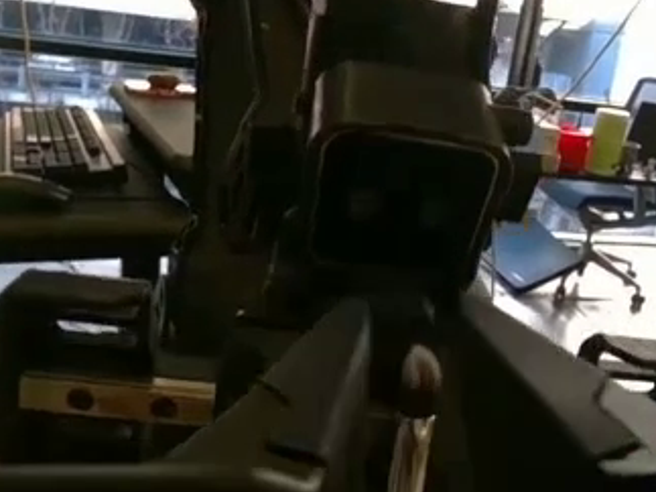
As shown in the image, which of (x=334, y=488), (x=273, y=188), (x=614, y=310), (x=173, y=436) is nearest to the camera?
(x=334, y=488)

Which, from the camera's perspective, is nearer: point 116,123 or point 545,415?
point 545,415

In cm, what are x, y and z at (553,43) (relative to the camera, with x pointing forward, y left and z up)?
(351.1, -124.6, 111.6)

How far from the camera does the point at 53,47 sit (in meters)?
3.16

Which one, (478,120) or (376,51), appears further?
(376,51)

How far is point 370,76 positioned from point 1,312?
0.10m

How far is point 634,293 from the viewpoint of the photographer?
3.26 meters

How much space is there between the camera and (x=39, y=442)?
0.17 metres

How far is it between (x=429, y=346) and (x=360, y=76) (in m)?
0.07

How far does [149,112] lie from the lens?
1054 millimetres

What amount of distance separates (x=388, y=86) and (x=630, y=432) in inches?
4.63

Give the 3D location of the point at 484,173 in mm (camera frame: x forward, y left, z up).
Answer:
(156, -38, 17)

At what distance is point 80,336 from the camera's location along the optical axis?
168 mm

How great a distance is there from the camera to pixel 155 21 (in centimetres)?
315.6

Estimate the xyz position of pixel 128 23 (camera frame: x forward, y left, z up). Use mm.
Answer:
(3145, 955, 1073)

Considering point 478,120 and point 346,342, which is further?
point 478,120

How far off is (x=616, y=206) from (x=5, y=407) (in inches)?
132.52

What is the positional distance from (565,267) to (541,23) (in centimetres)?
133.5

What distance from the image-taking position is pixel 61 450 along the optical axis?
17.5 cm

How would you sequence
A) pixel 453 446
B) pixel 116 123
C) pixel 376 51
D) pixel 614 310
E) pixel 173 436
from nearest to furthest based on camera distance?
pixel 453 446
pixel 173 436
pixel 376 51
pixel 116 123
pixel 614 310

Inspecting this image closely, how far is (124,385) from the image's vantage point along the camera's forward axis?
0.16m

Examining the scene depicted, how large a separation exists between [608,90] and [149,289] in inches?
154.56

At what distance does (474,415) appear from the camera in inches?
3.70
